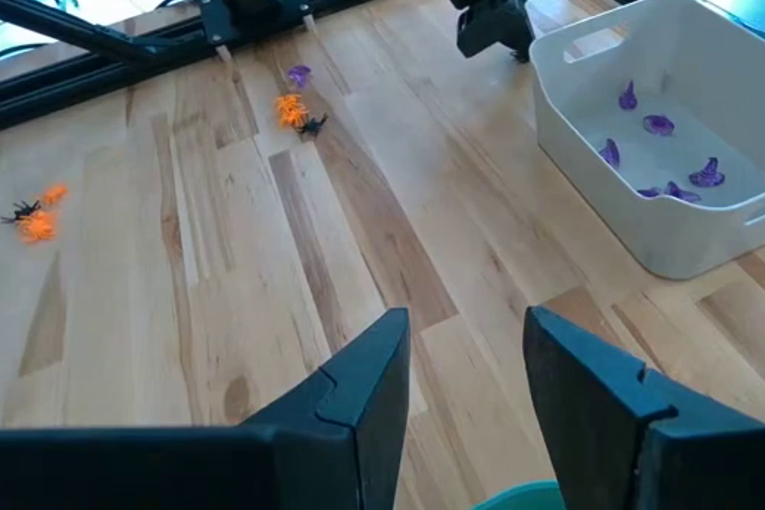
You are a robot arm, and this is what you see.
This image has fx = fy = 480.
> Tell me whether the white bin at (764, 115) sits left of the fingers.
No.
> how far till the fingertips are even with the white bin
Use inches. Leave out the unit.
9.8
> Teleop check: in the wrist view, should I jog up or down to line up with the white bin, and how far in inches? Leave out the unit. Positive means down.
-1.0
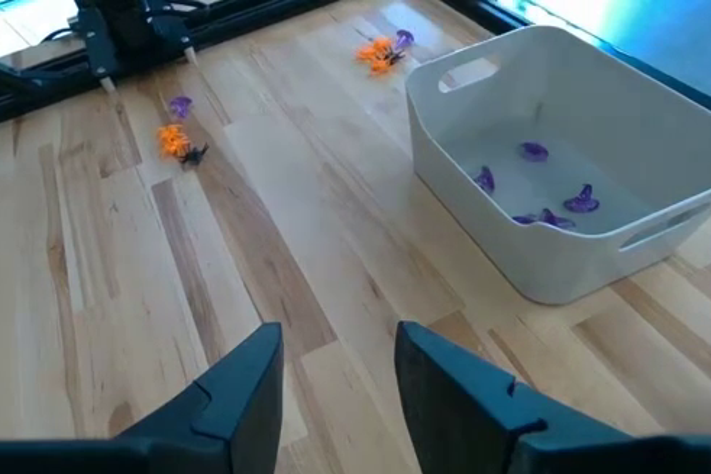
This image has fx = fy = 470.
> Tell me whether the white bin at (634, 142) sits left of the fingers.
No.
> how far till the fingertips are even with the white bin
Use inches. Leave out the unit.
9.8
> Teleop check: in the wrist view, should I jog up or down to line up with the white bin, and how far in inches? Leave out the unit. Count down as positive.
-0.7
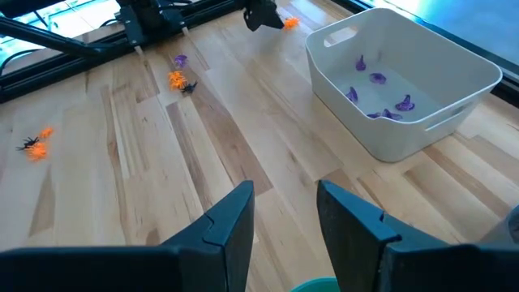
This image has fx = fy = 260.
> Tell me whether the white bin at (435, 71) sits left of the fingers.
No.
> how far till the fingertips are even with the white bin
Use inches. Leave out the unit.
10.0
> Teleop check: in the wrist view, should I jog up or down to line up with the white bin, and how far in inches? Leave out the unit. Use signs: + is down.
-1.1
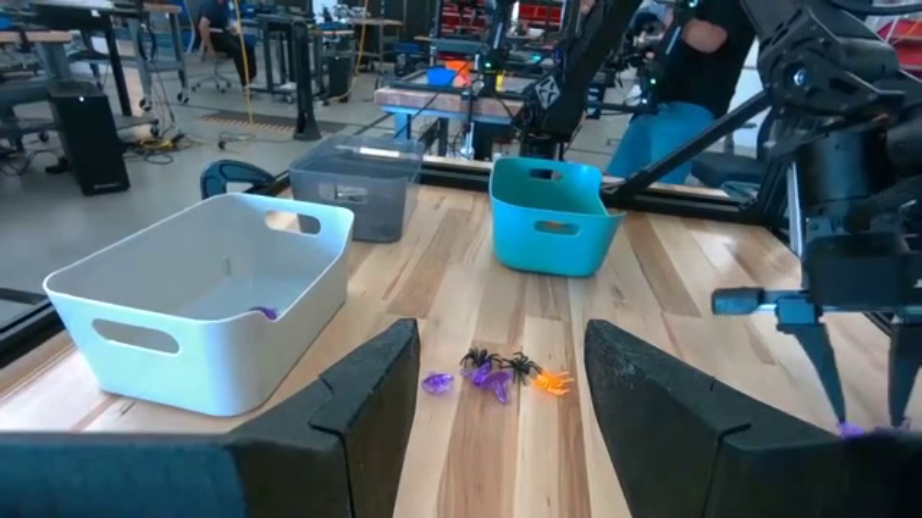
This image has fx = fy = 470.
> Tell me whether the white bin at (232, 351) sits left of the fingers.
Yes.
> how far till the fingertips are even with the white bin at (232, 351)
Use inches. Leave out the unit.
5.7
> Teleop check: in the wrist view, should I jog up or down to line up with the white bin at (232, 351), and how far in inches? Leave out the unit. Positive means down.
3.5
